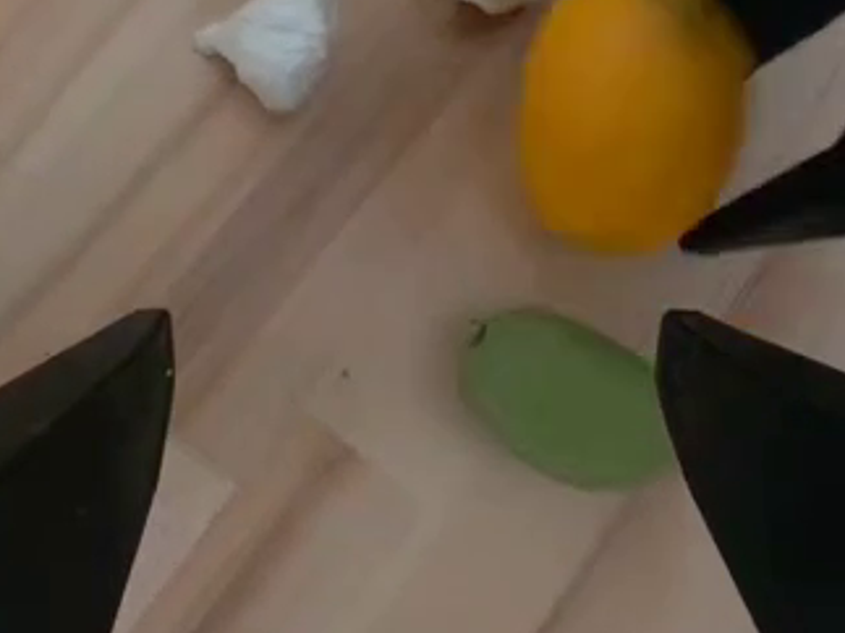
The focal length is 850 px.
If I widen the canvas only on the side opposite where the yellow fruit seen at (642, 58) lies relative to the gripper, do I extend the right or left edge?
Left.
Going by the picture, should the green fruit seen at (555, 385) be shifted right or left to make it more off-centre?
Right.
If the robot's rightward approach in the camera view was meant to end in line with the yellow fruit seen at (642, 58), which error did it make, stopped short or overshot?
Stopped short.
